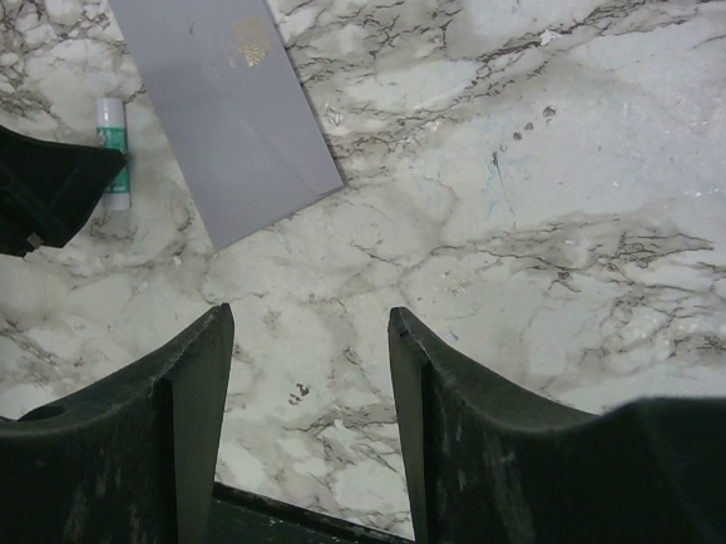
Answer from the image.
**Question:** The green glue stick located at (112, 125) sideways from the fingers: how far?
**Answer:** left by 15.4 centimeters

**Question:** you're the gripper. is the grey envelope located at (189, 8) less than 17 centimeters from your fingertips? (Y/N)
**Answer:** N

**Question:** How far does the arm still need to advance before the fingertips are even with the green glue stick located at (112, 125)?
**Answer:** about 22.7 centimeters

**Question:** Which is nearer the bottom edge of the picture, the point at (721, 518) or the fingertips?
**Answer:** the point at (721, 518)

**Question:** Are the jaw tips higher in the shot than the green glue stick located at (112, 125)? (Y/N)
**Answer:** N

